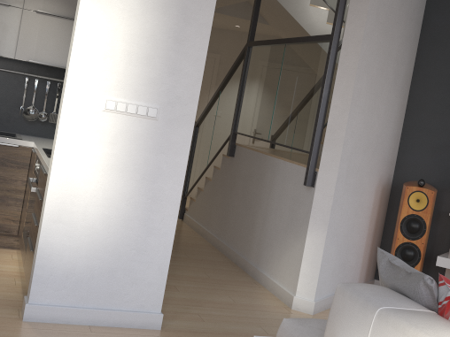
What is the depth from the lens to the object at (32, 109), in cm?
651.9
